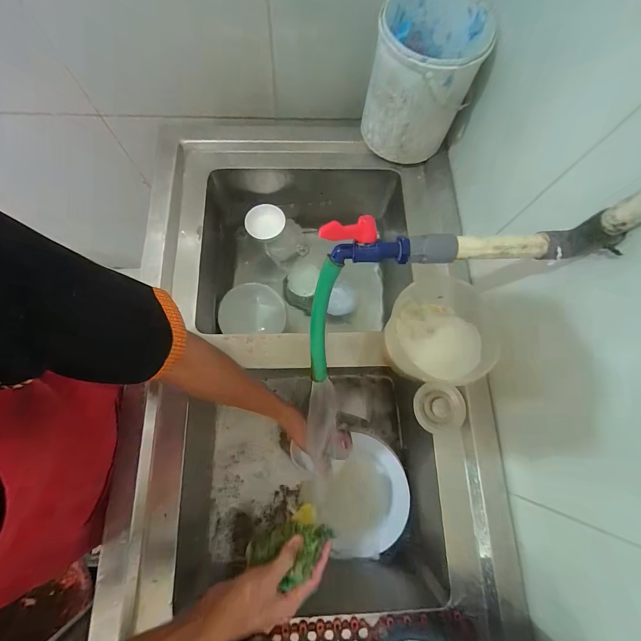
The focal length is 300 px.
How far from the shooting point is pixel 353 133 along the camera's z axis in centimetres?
64.2

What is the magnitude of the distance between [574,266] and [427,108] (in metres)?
0.351

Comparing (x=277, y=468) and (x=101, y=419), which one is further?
(x=277, y=468)

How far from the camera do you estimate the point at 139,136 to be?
72.8 centimetres

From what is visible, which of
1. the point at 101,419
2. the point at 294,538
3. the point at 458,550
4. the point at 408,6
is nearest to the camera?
the point at 294,538

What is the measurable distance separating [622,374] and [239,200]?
73.1 cm

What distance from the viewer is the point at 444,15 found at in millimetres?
528

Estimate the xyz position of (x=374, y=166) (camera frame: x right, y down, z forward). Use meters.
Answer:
(0.117, -0.331, 0.653)

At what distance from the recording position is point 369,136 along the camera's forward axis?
0.633 metres

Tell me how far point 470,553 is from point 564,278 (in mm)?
422

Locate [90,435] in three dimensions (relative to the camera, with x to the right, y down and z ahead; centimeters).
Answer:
(-29.1, 14.5, 38.4)

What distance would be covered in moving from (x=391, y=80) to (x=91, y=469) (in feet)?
2.414

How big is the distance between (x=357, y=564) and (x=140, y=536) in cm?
40.3

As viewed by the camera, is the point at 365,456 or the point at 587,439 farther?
the point at 365,456

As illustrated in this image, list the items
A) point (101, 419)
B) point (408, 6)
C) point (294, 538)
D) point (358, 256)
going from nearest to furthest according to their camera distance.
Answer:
point (358, 256) < point (294, 538) < point (101, 419) < point (408, 6)

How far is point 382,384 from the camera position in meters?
0.723

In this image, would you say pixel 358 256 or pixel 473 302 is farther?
pixel 473 302

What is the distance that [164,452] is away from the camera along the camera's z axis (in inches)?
20.87

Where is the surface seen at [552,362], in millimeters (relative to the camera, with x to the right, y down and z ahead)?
(313, 56, 410)

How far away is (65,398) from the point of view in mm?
323

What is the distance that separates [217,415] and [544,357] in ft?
2.006

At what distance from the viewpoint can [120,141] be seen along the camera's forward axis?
744 mm

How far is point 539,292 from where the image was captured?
1.323 feet
